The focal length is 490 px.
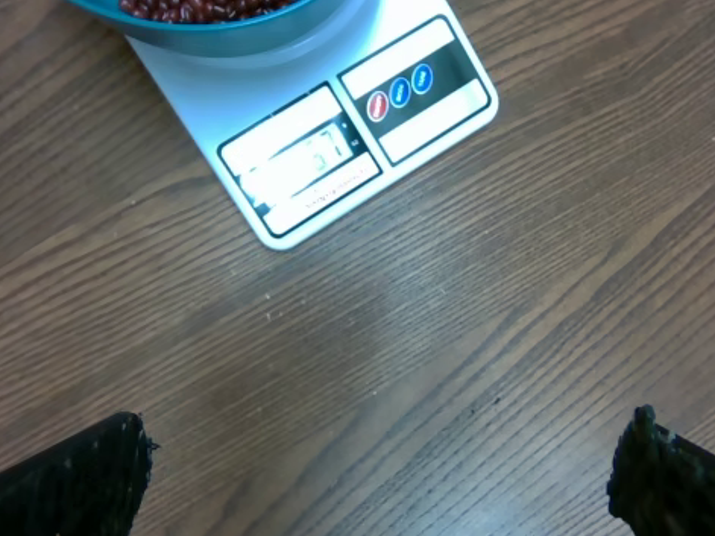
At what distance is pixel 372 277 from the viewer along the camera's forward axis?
0.915 feet

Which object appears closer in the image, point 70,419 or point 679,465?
point 679,465

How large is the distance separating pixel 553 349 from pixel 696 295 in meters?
0.10

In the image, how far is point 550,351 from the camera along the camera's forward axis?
283 millimetres

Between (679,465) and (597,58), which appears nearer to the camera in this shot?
(679,465)

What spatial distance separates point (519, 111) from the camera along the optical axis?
28.5cm

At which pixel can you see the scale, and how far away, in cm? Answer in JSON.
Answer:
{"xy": [357, 131], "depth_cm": 26.2}

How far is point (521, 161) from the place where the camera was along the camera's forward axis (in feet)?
0.93

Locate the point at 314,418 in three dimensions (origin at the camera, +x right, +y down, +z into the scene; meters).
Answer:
(-0.023, 0.084, 0.276)

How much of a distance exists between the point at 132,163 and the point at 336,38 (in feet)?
0.42

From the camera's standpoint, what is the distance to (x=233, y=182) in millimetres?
258

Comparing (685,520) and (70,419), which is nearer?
(685,520)

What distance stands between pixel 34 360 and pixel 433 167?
0.24 meters

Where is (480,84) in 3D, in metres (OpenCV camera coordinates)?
(0.068, -0.101, 0.267)

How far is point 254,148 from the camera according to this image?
0.26m

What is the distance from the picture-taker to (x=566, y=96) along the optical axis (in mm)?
287

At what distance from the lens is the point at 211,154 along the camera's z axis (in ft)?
0.84
